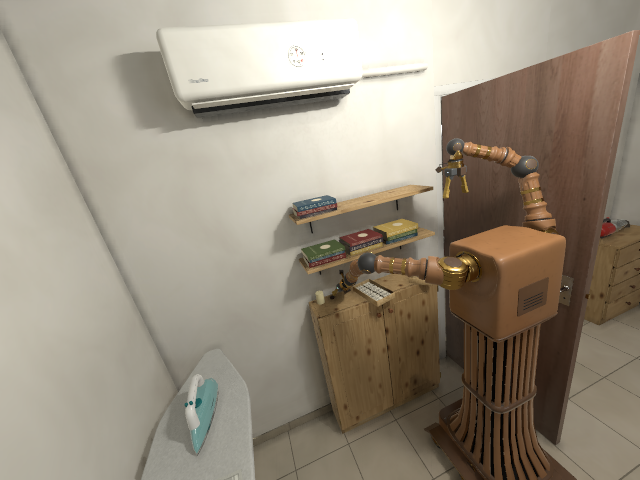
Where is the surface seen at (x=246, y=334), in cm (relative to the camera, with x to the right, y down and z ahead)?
(-44.0, 56.6, 149.7)

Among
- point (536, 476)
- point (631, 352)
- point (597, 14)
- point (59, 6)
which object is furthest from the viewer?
point (631, 352)

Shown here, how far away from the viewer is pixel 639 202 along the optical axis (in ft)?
7.016

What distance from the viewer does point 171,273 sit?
50.33 inches

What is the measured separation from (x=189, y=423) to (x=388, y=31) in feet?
6.499

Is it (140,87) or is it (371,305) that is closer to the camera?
(140,87)

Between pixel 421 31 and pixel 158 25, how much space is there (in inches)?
50.37

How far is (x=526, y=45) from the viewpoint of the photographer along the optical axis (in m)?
1.578

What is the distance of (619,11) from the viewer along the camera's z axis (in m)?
1.739

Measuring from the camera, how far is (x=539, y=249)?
87.6cm

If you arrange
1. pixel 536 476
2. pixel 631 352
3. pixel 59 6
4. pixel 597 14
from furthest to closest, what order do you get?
pixel 631 352, pixel 597 14, pixel 536 476, pixel 59 6

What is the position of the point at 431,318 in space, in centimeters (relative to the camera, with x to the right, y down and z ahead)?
(73.6, 51.8, 164.9)

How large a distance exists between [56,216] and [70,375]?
554 mm

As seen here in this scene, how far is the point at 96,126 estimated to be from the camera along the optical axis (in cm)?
104.0

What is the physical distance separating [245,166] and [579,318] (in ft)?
5.683

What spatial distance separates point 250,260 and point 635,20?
3191 millimetres

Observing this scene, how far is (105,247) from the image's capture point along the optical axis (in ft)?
3.765

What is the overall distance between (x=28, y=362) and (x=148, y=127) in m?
0.925

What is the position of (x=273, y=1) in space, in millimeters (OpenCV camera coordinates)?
(-208, -1066, 1116)

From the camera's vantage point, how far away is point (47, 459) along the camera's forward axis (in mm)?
648

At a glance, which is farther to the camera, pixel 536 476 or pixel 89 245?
pixel 536 476

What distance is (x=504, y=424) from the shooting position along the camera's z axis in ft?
3.655

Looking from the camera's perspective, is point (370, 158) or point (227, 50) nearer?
point (227, 50)
